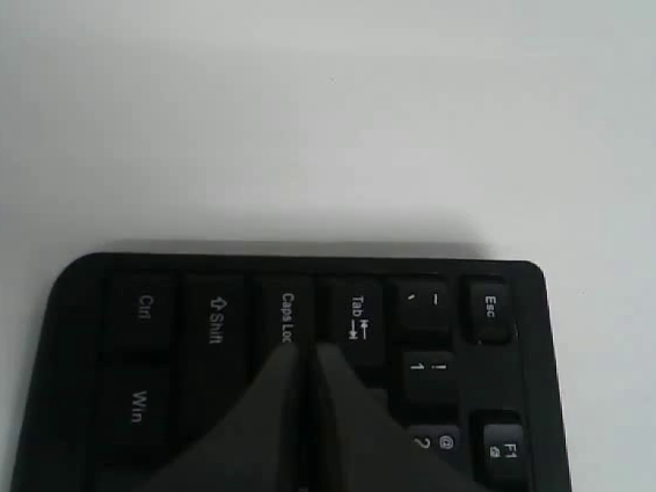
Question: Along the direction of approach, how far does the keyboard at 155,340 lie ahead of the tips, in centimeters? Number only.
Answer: 3.0

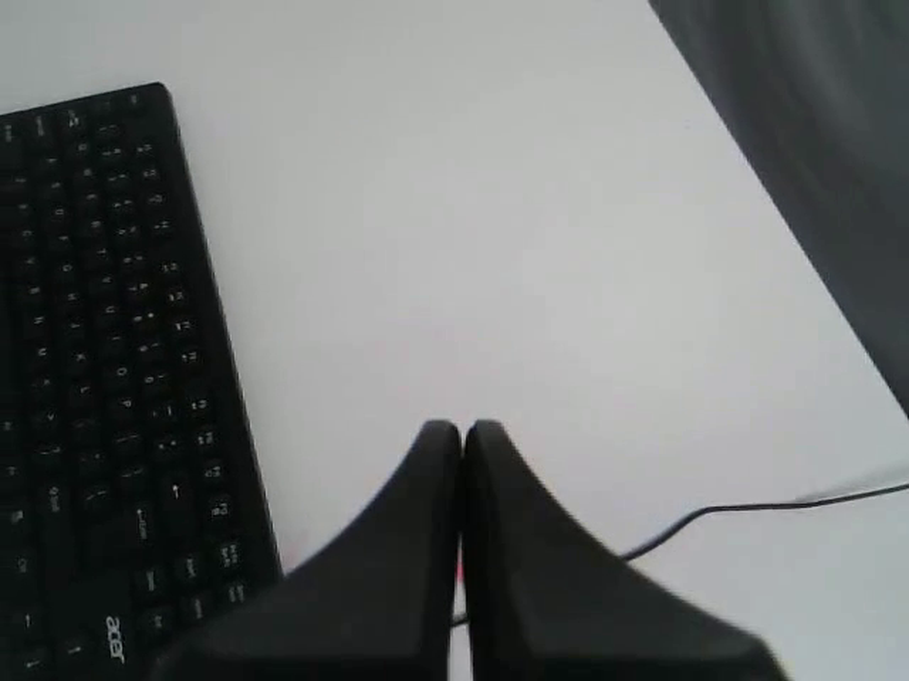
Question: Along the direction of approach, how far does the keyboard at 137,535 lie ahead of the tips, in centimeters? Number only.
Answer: 19.0

